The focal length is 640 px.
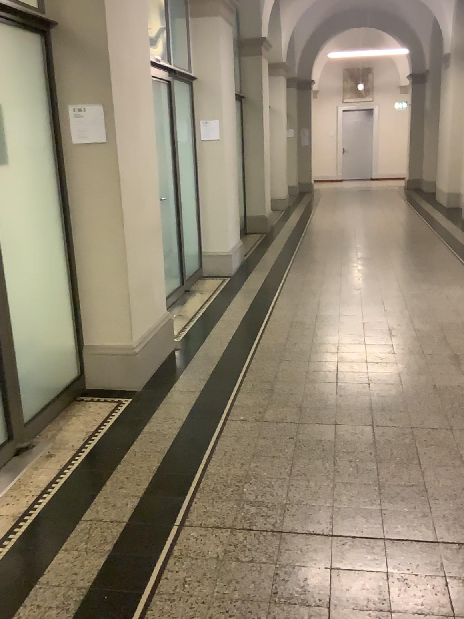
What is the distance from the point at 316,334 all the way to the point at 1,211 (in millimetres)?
2632

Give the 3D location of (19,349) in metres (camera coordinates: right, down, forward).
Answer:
(-1.09, 0.21, 3.32)

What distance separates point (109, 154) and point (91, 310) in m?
0.97

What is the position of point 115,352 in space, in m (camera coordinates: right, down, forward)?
(-0.73, 0.27, 4.04)

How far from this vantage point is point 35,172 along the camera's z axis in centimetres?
349

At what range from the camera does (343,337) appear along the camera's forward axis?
4.84 meters

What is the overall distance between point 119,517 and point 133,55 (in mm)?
2591

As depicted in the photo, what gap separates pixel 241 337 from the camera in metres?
4.94

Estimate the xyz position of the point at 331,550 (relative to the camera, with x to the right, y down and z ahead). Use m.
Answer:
(0.38, 0.91, 2.40)

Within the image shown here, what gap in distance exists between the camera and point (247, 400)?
12.5 feet

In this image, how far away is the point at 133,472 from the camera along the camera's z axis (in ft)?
10.0

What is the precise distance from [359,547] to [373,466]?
2.09ft

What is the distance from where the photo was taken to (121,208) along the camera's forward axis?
12.6 ft

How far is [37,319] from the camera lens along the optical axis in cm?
357

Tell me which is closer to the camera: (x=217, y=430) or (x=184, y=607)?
(x=184, y=607)

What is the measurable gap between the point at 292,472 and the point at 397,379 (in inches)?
52.3

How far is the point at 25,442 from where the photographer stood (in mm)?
3310

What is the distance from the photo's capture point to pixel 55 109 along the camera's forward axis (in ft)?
12.1

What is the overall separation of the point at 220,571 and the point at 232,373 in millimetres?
2006
